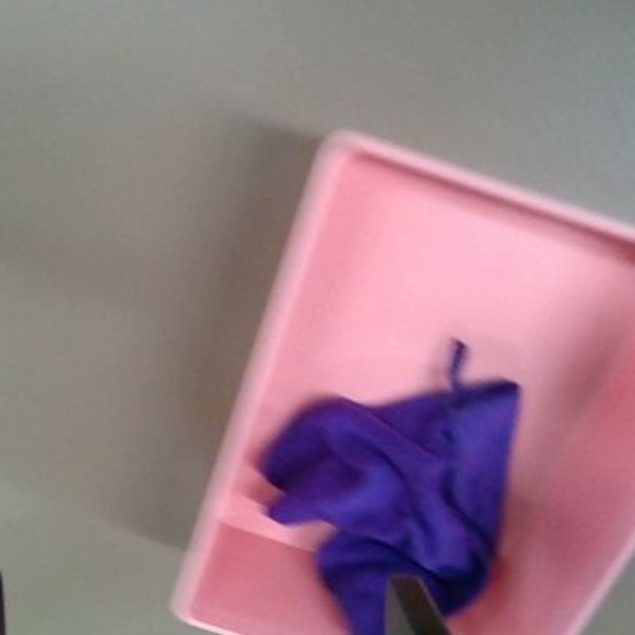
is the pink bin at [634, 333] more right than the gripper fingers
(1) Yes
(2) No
(1) Yes

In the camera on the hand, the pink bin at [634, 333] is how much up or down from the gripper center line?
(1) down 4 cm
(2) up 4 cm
(2) up 4 cm

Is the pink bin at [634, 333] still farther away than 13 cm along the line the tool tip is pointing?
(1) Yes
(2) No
(1) Yes

